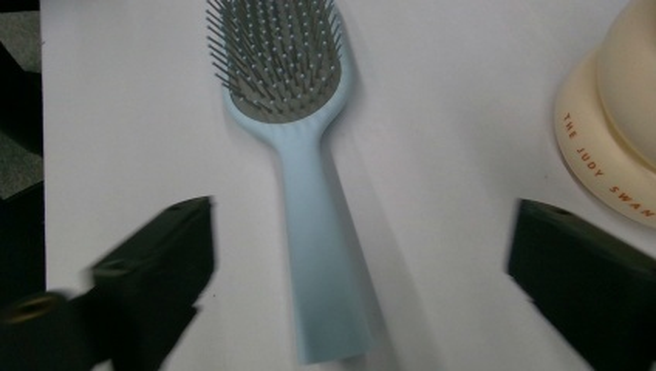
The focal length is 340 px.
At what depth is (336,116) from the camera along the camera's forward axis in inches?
7.45

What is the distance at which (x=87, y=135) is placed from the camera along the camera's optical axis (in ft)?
0.673

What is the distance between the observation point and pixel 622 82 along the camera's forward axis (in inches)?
4.74

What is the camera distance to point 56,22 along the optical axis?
0.244 metres

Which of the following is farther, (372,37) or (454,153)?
(372,37)

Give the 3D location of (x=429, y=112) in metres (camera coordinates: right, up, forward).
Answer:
(0.056, 0.040, 0.184)

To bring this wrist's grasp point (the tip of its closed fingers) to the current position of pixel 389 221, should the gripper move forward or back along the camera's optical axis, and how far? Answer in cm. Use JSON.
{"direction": "forward", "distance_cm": 5.3}

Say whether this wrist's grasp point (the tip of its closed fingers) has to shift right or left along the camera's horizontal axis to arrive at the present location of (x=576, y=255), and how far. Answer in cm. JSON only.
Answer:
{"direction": "right", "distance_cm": 4.1}

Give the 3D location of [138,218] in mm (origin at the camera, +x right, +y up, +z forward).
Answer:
(-102, -18, 181)

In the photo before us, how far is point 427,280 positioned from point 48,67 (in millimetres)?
279

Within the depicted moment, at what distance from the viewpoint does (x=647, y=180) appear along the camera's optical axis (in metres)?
0.128

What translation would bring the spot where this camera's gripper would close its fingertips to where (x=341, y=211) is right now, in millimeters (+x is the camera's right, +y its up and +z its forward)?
(-2, -6, 58)

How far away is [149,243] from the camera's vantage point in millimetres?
68

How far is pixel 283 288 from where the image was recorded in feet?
0.525

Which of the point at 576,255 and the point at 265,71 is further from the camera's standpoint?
the point at 265,71

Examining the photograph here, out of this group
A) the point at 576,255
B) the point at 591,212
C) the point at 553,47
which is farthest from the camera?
the point at 553,47

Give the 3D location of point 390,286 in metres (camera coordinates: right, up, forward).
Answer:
(0.029, -0.047, 0.155)

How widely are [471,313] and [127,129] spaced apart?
0.213 metres

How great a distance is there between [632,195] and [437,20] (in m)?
0.138

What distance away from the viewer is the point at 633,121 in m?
0.119

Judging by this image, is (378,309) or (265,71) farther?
(265,71)

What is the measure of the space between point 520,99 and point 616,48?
5.6cm

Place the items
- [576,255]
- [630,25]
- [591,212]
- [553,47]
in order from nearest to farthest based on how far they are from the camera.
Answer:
[576,255]
[630,25]
[591,212]
[553,47]

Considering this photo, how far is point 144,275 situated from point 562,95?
0.606ft

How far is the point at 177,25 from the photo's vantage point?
229mm

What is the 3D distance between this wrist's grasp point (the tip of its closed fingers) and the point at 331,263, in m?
0.043

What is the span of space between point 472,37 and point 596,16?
7.1 cm
